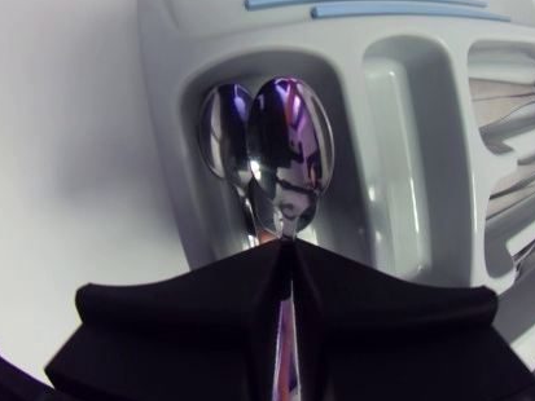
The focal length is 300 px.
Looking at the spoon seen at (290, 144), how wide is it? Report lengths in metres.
I'd say 0.026m.
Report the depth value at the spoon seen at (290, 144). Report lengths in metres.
About 0.085m from the camera.
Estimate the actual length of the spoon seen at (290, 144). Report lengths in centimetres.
It comes to about 4.2cm.
